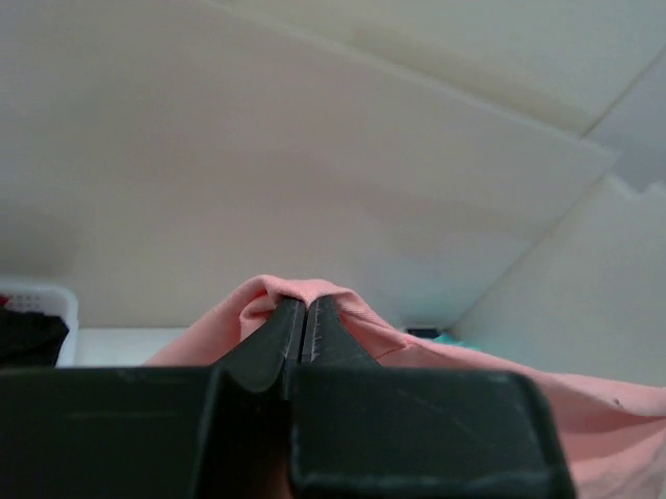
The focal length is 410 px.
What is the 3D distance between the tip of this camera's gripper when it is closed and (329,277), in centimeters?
62.2

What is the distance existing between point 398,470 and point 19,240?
2.139 ft

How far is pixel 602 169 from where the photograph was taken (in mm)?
747

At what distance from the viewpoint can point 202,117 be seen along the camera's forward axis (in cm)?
47.8

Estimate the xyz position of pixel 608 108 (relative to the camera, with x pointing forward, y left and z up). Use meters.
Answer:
(0.670, -0.470, 0.241)

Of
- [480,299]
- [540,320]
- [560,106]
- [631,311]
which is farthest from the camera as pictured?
[480,299]

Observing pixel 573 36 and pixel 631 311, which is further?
pixel 631 311

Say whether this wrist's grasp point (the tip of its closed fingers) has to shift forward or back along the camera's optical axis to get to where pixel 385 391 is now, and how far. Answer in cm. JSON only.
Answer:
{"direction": "back", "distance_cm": 11.6}

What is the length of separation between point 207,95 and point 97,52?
11.2 cm

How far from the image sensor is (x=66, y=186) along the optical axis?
1.628 ft

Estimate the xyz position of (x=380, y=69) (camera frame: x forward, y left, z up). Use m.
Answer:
(0.495, -0.067, 0.225)

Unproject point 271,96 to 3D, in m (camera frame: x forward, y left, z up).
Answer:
(0.481, 0.064, 0.186)

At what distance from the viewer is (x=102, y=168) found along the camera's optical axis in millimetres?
491

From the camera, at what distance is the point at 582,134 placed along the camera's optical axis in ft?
2.293

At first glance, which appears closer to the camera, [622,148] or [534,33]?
[534,33]

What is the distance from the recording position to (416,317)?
3.217ft

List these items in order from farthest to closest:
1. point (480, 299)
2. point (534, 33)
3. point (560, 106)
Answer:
point (480, 299), point (560, 106), point (534, 33)

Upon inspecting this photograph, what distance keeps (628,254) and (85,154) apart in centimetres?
87.3

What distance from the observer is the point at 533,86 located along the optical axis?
59.7cm

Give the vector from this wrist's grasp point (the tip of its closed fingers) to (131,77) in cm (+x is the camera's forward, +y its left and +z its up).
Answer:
(27.7, 19.9, 20.2)

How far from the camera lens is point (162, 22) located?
0.399 metres

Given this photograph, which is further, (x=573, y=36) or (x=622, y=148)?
(x=622, y=148)

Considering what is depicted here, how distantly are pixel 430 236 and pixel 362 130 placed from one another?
0.945 ft

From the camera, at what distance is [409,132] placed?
0.572m

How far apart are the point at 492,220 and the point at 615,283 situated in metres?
0.251

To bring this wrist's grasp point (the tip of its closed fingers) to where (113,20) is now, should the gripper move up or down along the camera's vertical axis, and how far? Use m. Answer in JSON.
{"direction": "up", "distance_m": 0.240}

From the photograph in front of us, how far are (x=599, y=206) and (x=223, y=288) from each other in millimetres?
716
